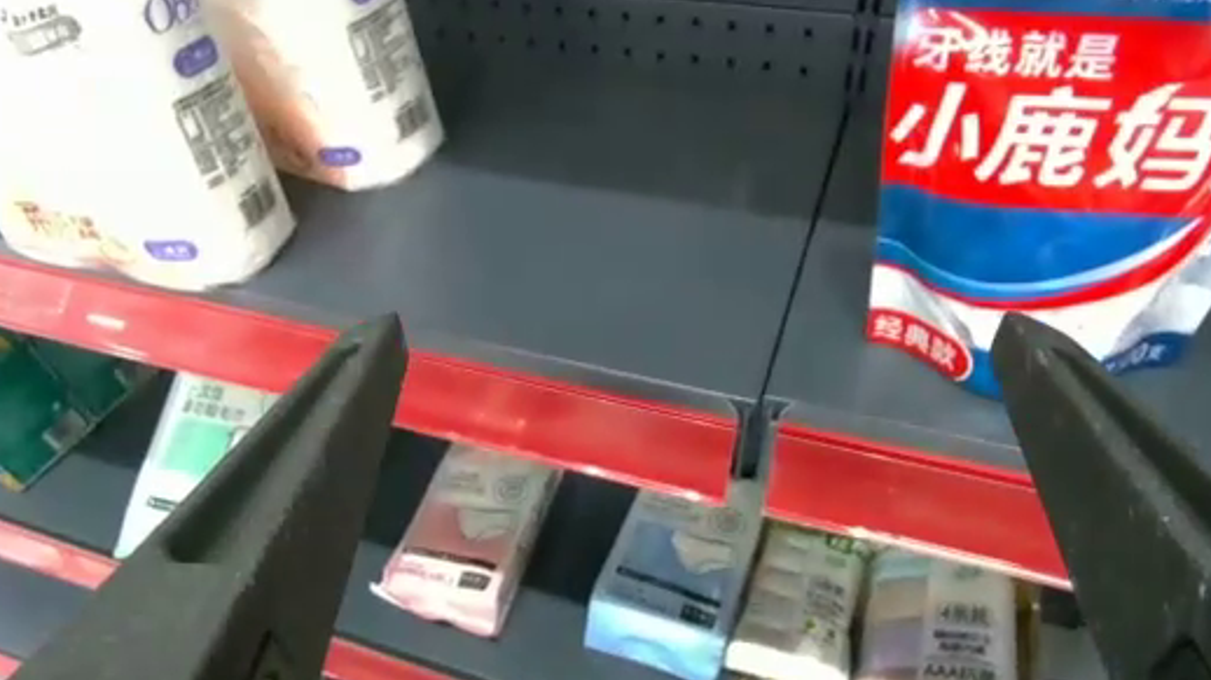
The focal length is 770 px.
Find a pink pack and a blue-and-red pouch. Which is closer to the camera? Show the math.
Pink pack: pixel (468, 540), depth: about 71.0 cm
Blue-and-red pouch: pixel (1085, 157), depth: about 24.9 cm
Compare the depths: 24.9 < 71.0
Closer: blue-and-red pouch
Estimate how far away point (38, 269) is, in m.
0.396
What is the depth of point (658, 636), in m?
0.644
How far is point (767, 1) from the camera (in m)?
0.477
